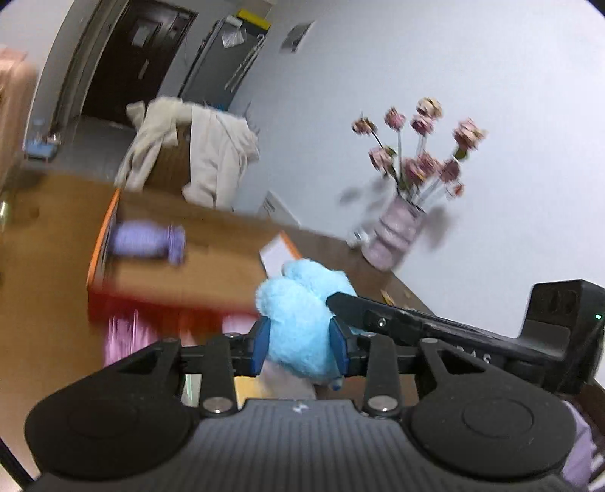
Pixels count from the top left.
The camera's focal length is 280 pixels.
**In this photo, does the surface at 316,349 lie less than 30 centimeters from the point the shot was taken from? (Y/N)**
Y

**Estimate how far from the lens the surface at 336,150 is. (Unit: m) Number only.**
1.289

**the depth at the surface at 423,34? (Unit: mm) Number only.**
914

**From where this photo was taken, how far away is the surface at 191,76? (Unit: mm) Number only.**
2293

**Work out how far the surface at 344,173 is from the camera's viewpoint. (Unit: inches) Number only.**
48.4

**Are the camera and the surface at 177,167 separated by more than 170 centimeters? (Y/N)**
N

